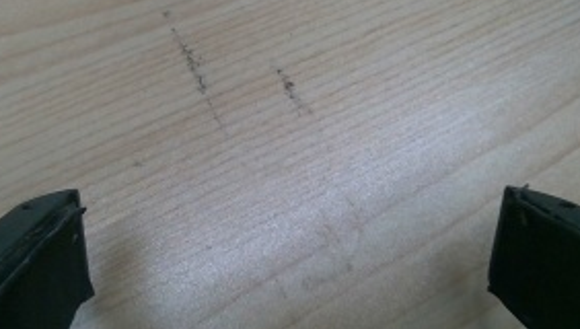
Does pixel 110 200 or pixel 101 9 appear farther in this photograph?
pixel 101 9

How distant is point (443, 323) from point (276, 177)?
0.169 ft

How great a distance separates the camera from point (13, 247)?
2.46 inches

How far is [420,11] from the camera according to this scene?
135mm

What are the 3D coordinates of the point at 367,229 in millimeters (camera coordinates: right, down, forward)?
(18, 16, 110)

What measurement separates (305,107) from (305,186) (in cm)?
2.2

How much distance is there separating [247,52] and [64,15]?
56 mm

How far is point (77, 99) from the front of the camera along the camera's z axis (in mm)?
118

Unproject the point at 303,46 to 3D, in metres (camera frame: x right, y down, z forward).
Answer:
(0.003, -0.033, 0.129)

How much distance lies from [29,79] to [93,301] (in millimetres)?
66

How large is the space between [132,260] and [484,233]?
0.282 ft

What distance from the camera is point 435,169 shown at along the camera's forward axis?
0.12 m

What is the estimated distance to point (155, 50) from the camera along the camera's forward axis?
12.5 cm

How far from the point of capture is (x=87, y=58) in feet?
0.40

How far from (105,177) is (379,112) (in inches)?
2.91

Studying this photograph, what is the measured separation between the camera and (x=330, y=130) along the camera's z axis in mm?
120

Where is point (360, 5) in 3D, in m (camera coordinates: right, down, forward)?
(0.020, -0.046, 0.135)

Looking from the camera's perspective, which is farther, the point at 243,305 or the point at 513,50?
the point at 513,50

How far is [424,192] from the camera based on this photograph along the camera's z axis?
11.5 centimetres

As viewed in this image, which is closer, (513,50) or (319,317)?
(319,317)

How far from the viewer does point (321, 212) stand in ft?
0.36
